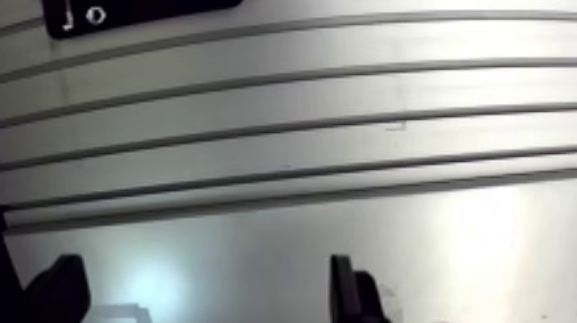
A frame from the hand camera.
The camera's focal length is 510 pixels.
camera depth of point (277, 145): 511 millimeters
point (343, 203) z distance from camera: 522 millimeters
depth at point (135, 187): 525 millimeters
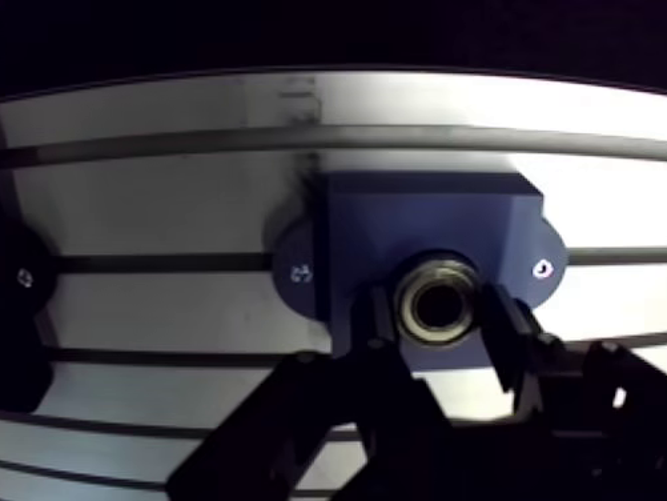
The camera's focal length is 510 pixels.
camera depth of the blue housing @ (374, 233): 170 millimeters
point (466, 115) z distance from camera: 177 millimeters
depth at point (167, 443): 251 millimeters
